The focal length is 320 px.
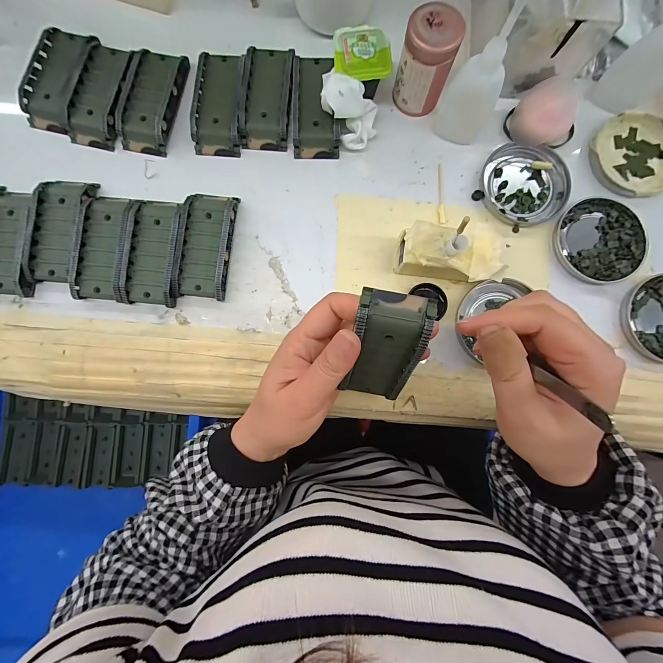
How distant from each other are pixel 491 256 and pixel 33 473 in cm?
70.2

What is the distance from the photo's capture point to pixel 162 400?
27.7cm

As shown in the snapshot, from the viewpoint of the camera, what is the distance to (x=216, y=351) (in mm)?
274

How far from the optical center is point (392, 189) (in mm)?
300

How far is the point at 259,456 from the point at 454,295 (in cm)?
21.3

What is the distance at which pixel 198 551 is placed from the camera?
0.807ft

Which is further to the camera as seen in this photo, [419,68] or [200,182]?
[200,182]

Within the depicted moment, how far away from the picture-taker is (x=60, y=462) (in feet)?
1.624

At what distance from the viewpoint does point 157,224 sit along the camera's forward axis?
0.921ft

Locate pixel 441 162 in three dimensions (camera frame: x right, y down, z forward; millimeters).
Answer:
(105, -161, 300)

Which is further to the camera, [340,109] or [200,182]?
[200,182]

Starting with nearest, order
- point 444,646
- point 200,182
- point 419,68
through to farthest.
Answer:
point 444,646, point 419,68, point 200,182

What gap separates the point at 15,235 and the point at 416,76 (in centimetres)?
37.4

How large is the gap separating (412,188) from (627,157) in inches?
8.21

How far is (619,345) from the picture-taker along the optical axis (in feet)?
0.930

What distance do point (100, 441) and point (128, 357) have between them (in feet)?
1.092

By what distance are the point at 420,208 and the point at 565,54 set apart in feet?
0.569

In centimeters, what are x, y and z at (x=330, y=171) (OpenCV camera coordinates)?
(-0.1, -15.3, 30.1)

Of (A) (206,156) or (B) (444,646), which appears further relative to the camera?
(A) (206,156)

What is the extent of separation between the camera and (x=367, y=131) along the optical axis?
0.291m

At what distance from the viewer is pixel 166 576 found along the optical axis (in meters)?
0.235

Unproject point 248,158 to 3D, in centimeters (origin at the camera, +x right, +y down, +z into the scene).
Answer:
(-7.9, -16.6, 30.3)

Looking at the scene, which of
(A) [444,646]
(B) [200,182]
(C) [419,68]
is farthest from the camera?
(B) [200,182]
